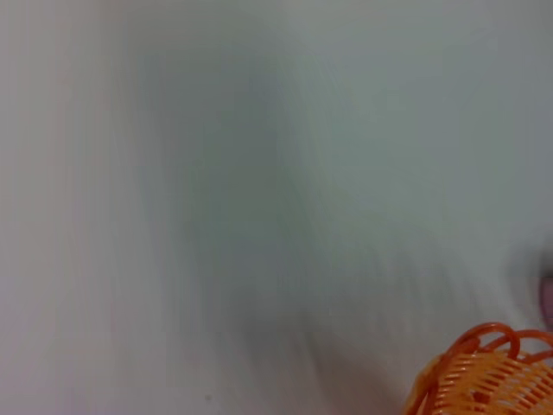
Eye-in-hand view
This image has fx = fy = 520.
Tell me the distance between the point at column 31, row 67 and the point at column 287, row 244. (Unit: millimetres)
Roughly 134 millimetres.
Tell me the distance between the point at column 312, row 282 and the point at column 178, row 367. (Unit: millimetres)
Roughly 79 millimetres.
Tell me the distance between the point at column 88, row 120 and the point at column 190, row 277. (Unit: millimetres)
Roughly 77 millimetres.
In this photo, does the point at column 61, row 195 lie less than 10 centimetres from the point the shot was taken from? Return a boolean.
False
